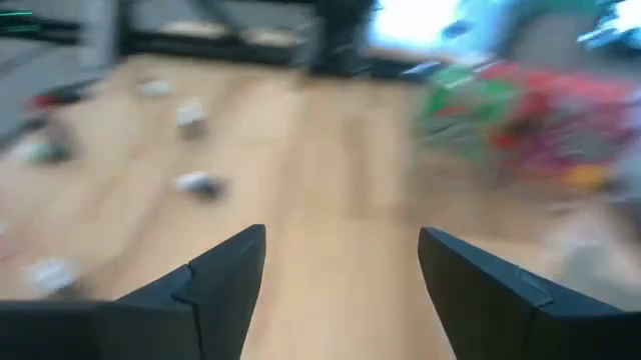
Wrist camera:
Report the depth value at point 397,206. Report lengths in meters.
0.36 m
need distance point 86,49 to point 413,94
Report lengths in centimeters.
53 cm
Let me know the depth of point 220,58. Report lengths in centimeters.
58 cm
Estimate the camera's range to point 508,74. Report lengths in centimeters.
33 cm
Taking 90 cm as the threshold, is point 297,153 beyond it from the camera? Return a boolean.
false
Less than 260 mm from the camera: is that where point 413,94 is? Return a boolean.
false
